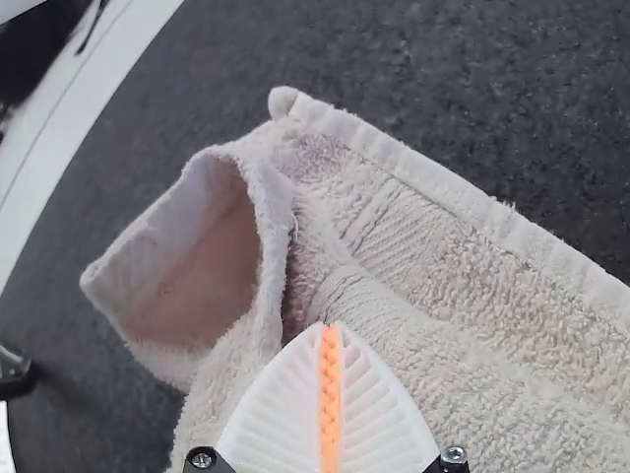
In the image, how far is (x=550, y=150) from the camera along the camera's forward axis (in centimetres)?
14.9

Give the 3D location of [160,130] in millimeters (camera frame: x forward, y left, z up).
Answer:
(310, 98, 71)

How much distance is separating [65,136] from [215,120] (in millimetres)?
276

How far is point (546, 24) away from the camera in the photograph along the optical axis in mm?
166

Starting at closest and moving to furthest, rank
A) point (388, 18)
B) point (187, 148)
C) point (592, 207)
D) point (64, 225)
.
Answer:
point (592, 207)
point (388, 18)
point (187, 148)
point (64, 225)

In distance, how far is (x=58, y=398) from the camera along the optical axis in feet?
0.910

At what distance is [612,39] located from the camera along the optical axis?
0.478 ft

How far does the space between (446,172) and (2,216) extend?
1.858 ft

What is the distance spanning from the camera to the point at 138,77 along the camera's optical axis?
0.374 m

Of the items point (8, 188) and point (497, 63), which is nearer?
point (497, 63)

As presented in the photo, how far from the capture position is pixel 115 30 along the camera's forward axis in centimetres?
52.3

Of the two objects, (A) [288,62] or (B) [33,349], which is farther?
(B) [33,349]

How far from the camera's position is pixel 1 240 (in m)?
0.499

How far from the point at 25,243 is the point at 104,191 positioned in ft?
0.493

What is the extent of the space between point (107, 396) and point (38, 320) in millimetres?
134

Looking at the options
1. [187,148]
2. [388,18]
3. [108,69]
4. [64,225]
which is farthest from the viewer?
[108,69]

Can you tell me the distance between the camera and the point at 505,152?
0.160 meters

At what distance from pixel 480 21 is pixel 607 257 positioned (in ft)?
0.364

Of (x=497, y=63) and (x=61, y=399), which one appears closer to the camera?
(x=497, y=63)

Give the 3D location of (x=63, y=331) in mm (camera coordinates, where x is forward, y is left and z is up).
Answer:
(300, 162, -52)

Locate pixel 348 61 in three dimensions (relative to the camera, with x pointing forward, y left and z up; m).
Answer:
(0.226, -0.012, 0.082)

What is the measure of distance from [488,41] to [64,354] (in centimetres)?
28.3

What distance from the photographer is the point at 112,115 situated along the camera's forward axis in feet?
1.232
